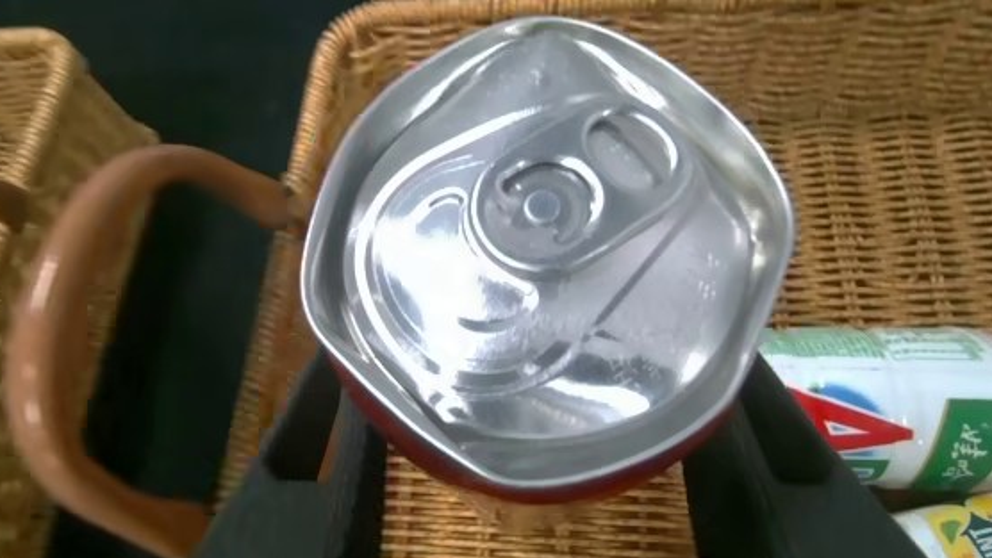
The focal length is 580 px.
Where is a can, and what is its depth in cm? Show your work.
Location: (548, 243)
Endpoints: (368, 107), (719, 418)
Size in the image = sqrt((719 - 368)^2 + (418 - 107)^2) = 469 px
Real size ≈ 7.3 cm
Depth = focal length * real size / size in the image = 580 * 7.3 / 469 = 9.0 cm
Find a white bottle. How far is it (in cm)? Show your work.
Location: (928, 402)
Endpoints: (909, 328), (909, 485)
Size in the image = 485 - 328 = 157 px
Real size ≈ 4.7 cm
Depth = focal length * real size / size in the image = 580 * 4.7 / 157 = 17.4 cm
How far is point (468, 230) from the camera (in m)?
0.088
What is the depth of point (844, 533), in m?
0.083
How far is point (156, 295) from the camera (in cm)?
27.4
